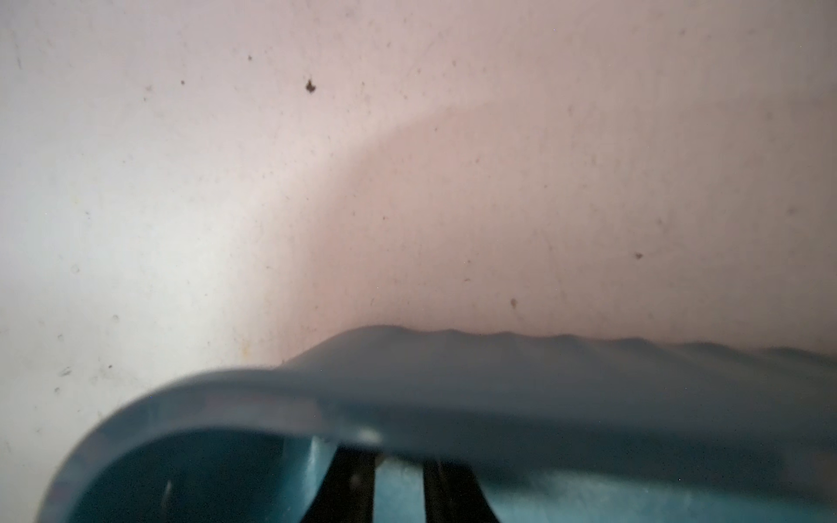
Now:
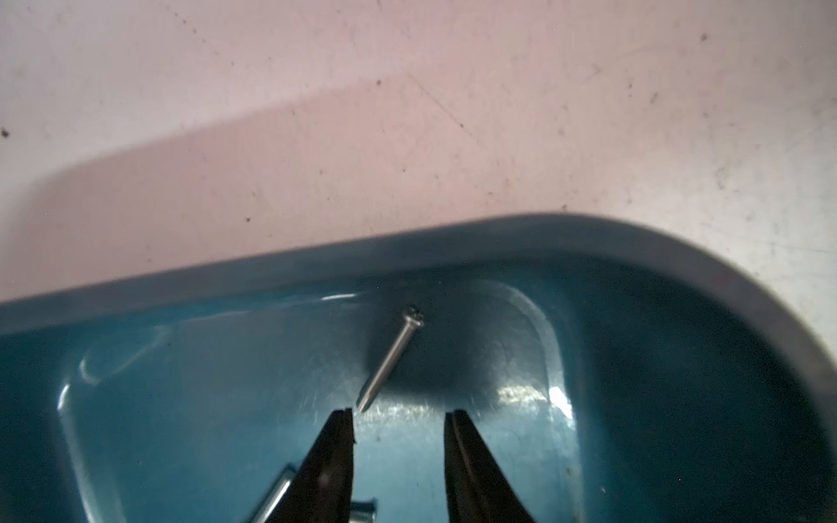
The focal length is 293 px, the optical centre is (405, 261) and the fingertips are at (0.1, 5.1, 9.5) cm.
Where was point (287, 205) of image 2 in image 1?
[712, 247]
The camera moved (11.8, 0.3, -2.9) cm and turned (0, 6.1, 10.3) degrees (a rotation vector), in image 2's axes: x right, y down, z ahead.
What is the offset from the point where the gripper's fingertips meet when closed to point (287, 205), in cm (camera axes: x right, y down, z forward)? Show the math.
In image 1: (712, 247)
Lens distortion: small
Corrected for the turn = (712, 247) rotated by (0, -6.1, -10.3) degrees = (647, 201)
Disparity in x = 647 - 287 = 360 px
Pixels from centre = 647 - 405 = 242 px
Depth = (focal length * move right - pixels from centre * move ahead) / disparity = (293 * 11.8 - 242 * (-2.9)) / 360 = (3457.4 - (-701.8)) / 360 = 4159.2 / 360 = 11.6 cm
Right of the camera = (x - centre x) * depth / focal length = (287 - 405) * 11.6 / 293 = -4.7 cm
Down from the camera = (y - centre y) * depth / focal length = (205 - 261) * 11.6 / 293 = -2.2 cm
Offset = (right, down, depth) - fingertips = (-4.7, -2.2, 11.6) - (0.1, 5.1, 9.5) = (-4.8, -7.3, 2.1) cm
Between the fingers? no
